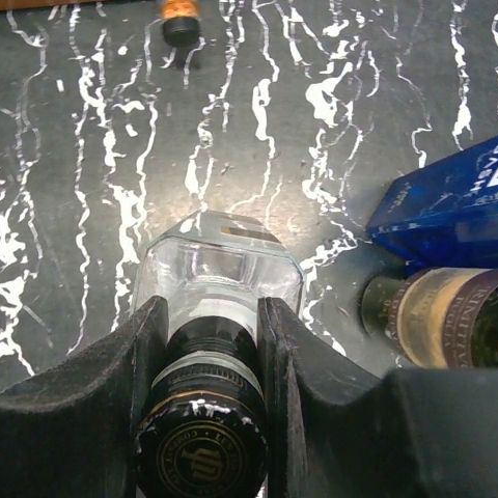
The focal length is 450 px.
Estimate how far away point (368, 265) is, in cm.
38.7
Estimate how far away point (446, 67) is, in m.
0.39
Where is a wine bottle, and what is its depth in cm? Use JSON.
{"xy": [200, 448], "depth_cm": 9.6}
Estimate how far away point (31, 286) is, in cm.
36.9
